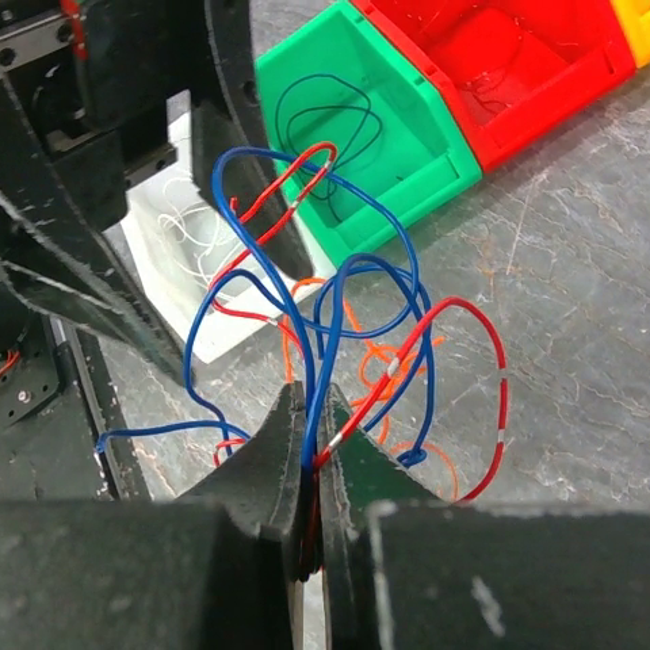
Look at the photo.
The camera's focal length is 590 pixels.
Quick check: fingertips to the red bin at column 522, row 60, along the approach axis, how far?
0.371 metres
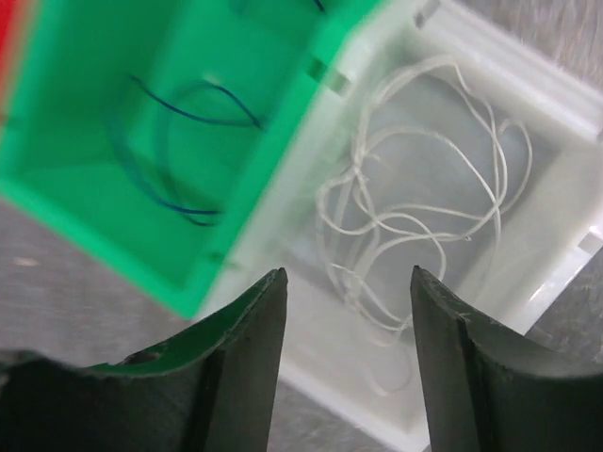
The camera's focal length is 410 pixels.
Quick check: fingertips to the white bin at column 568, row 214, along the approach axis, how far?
0.029 metres
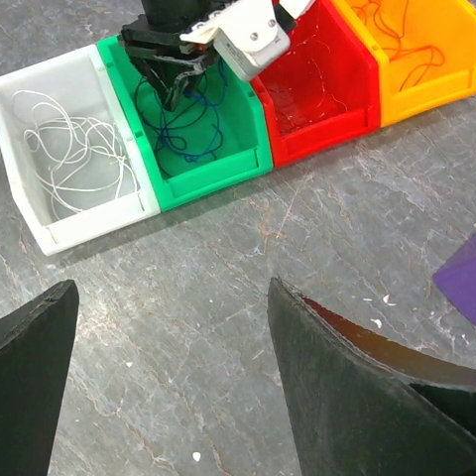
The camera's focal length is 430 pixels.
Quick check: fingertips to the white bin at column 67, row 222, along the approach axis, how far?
0.189 metres
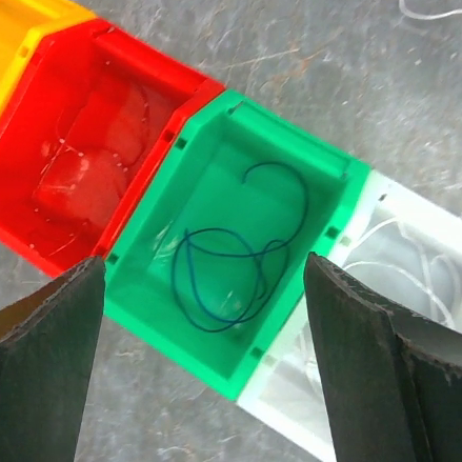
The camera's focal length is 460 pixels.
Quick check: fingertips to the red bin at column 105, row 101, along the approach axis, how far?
0.238 metres
